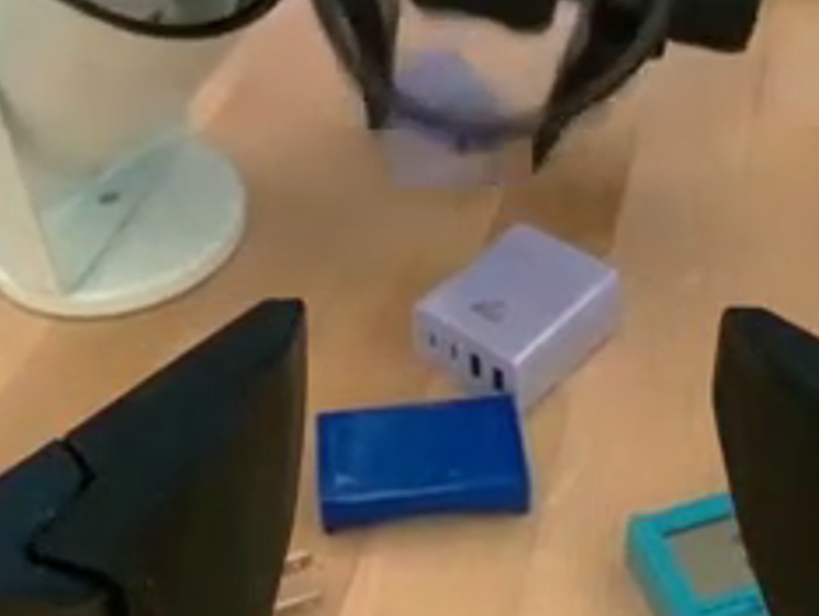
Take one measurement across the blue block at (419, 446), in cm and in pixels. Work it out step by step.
Real size: about 3.5 cm
Edge pixels: (415, 402), (426, 514)
Size in the image = sqrt((426 - 415)^2 + (514 - 402)^2) = 113 px
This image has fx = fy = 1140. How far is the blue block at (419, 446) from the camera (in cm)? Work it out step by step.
Depth = focal length * real size / size in the image = 1140 * 3.5 / 113 = 35.3 cm
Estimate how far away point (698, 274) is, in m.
0.415
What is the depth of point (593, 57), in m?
0.395
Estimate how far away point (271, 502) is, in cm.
8.9
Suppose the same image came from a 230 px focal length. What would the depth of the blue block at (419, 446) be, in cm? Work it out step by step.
Depth = focal length * real size / size in the image = 230 * 3.5 / 113 = 7.1 cm
